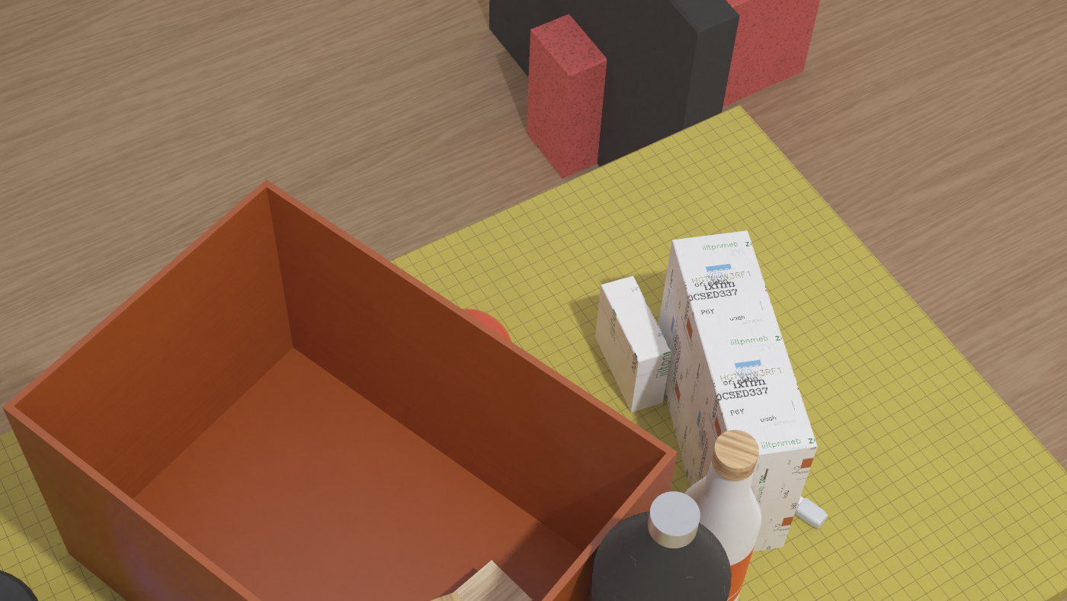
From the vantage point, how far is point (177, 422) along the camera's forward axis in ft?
4.23

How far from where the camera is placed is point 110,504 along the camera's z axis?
1.08 meters

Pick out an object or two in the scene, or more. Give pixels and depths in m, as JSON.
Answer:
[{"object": "box", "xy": [734, 373], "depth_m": 1.196}]

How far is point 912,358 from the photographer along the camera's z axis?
1.40m

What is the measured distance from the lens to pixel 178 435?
1304 millimetres

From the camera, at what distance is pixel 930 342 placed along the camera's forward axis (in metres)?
1.41

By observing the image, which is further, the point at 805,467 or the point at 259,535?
the point at 259,535

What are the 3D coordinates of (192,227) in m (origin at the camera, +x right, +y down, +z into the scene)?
(-0.559, -0.119, 2.628)

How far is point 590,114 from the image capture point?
102.80 inches

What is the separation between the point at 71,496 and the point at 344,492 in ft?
0.80

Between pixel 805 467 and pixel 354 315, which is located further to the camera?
pixel 354 315

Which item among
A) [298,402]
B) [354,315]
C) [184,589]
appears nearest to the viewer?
[184,589]

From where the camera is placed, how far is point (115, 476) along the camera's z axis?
1255 millimetres

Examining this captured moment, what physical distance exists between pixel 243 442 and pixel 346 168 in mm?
1425

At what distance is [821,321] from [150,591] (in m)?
0.62

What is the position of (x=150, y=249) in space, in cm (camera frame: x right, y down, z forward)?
(-62.1, -8.3, 260.0)

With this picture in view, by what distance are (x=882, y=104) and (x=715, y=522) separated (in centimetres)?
185.1

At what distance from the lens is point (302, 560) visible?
1.27 metres
